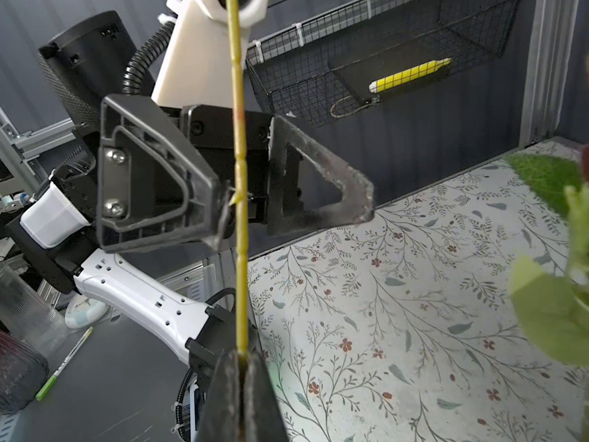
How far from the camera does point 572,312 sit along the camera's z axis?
14.1cm

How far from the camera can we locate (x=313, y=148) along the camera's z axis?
0.154 m

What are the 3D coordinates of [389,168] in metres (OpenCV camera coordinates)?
(0.208, -0.116, 0.772)

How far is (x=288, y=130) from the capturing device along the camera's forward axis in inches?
6.62

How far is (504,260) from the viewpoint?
58.4 cm

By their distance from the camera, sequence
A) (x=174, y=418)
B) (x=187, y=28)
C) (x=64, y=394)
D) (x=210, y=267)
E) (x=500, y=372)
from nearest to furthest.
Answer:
(x=187, y=28) < (x=500, y=372) < (x=174, y=418) < (x=64, y=394) < (x=210, y=267)

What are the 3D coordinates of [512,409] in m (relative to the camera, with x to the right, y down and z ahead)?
(0.243, 0.199, 0.441)

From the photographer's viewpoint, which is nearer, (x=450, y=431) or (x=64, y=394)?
(x=450, y=431)

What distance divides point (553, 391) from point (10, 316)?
861 millimetres

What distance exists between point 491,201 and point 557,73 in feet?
1.012

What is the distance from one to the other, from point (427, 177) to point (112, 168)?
79.4 cm

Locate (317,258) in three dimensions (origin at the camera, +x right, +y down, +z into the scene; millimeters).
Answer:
(39, 67, 673)

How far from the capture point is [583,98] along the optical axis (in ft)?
2.385

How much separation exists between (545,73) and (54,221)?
939 millimetres

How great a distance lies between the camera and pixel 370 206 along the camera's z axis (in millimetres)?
132

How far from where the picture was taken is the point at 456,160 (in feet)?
2.691

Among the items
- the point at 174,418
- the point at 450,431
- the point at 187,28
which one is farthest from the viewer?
the point at 174,418

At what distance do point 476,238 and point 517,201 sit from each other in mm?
117

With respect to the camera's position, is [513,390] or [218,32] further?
[513,390]

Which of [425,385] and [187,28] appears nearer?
[187,28]

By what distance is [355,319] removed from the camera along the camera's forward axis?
0.561m

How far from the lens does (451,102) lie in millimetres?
731

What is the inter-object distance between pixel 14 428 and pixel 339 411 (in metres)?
0.562
